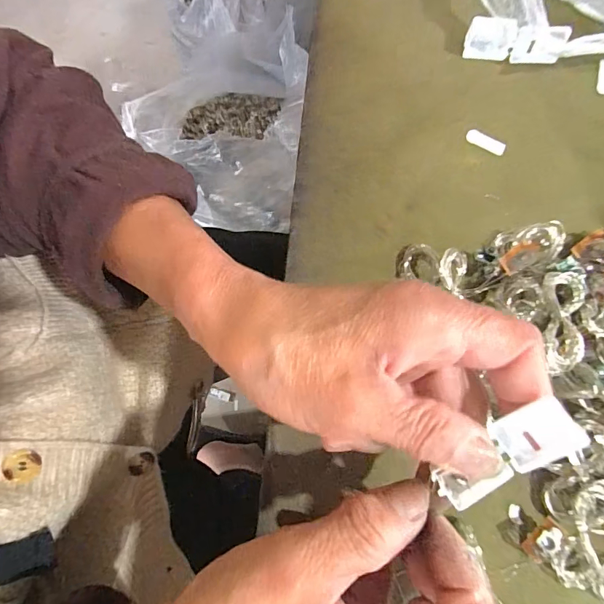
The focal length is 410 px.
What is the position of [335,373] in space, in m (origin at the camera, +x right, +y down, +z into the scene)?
(0.012, 0.025, 0.144)

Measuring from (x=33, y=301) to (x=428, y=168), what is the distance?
26.8 cm

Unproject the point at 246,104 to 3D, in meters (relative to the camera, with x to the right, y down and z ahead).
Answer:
(-0.113, -0.402, 0.832)

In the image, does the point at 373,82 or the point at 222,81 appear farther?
the point at 222,81

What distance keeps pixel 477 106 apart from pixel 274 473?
23.7 cm

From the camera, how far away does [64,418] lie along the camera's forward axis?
10.46 inches

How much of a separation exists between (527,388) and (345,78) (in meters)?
0.195

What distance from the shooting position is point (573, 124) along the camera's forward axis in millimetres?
244

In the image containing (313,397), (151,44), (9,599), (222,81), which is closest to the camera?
(313,397)

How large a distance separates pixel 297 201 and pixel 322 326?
0.343 feet

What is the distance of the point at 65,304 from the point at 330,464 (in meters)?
0.216

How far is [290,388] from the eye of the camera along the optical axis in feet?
0.470

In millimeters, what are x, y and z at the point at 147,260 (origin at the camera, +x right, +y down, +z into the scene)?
(-69, -19, 183)

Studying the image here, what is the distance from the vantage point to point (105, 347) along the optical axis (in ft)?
1.029

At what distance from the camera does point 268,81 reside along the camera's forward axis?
29.55 inches

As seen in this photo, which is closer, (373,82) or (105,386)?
(373,82)

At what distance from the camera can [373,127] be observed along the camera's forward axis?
0.239m

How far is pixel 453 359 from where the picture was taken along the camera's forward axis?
149 millimetres

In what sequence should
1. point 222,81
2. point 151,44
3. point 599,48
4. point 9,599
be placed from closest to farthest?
point 599,48 → point 9,599 → point 222,81 → point 151,44

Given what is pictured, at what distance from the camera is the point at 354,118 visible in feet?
0.784

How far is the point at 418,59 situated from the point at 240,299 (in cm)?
19.2

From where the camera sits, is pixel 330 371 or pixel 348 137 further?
pixel 348 137

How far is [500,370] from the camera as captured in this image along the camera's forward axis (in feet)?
0.505
